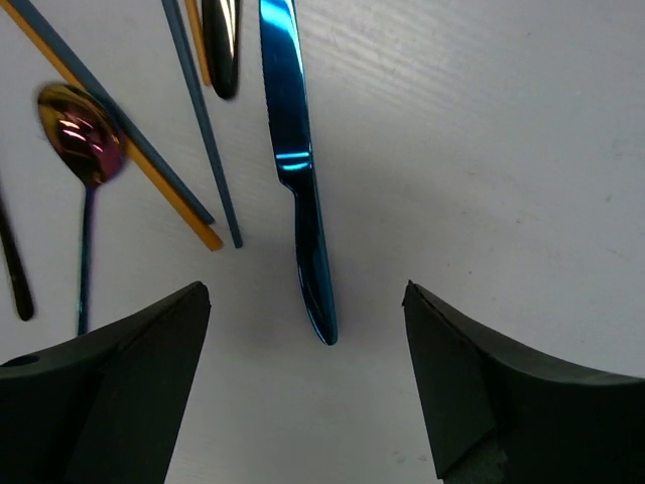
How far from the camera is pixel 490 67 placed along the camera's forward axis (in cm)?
18.8

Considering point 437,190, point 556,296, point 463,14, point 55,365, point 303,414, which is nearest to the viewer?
point 55,365

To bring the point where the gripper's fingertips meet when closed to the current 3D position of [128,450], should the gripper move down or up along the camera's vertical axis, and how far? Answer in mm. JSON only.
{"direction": "down", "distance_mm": 29}

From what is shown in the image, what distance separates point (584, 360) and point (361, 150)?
0.20 meters

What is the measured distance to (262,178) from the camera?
20.8 cm

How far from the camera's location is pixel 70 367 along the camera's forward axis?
7.0 centimetres

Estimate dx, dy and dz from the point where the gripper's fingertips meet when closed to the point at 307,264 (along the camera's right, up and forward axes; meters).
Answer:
(-0.002, 0.007, 0.074)

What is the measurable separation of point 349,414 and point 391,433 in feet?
0.11

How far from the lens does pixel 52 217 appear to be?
216mm

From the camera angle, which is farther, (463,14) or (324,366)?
(324,366)

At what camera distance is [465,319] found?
105mm

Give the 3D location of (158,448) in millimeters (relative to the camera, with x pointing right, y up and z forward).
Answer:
(-44, -53, 104)

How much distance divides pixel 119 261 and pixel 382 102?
0.557 ft

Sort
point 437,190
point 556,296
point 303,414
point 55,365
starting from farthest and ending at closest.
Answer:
point 303,414 > point 556,296 > point 437,190 > point 55,365

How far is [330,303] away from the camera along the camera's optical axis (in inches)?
9.12

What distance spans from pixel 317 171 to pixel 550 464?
0.17m

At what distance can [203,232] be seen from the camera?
215 mm

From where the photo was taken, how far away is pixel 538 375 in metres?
0.07

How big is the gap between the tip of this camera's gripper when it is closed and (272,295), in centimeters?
8.8

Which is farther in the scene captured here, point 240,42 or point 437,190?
point 437,190

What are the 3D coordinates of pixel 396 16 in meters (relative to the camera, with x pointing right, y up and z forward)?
(0.034, 0.107, 0.180)

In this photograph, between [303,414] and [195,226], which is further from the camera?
[303,414]

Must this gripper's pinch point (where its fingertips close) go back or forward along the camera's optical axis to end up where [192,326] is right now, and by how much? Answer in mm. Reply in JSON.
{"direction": "back", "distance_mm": 18}

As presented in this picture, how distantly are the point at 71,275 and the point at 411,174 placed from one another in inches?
8.00

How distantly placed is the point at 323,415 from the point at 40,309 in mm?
190

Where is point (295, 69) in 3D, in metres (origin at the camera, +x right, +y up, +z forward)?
(-0.013, 0.085, 0.186)

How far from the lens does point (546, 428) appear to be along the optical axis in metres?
0.06
